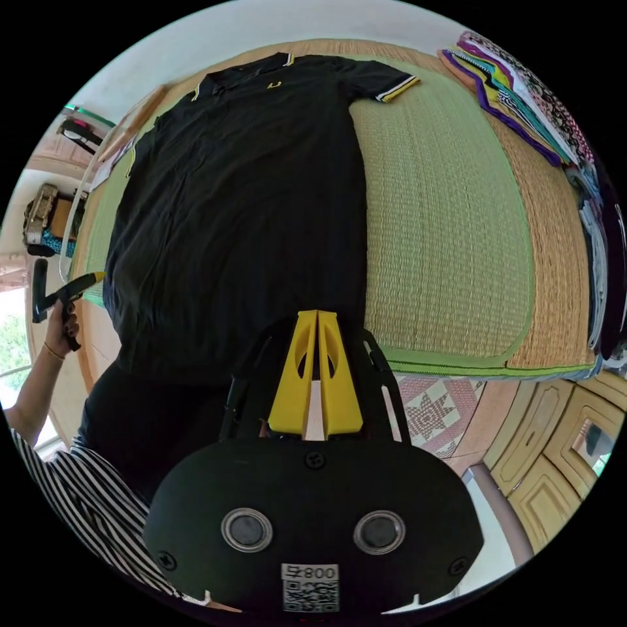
The depth of the point at x=171, y=212 is 21.2 cm.
Measured in 3D, the distance from the point at x=377, y=321 to the point at x=171, y=212 is 34.8 cm.
The camera depth at the point at x=194, y=202 is 20.4 cm.
In the real scene, the point at x=294, y=236 and the point at x=411, y=277 are separated by 13.1 cm, point to point.
As for the point at x=411, y=277 and the point at x=162, y=321, the farther away is the point at x=162, y=321.
The 3D distance between the point at x=162, y=321 and the point at x=462, y=317 comes to 37.6 cm.
In this image, the depth of the point at x=377, y=321 is roughly 17.9 cm.
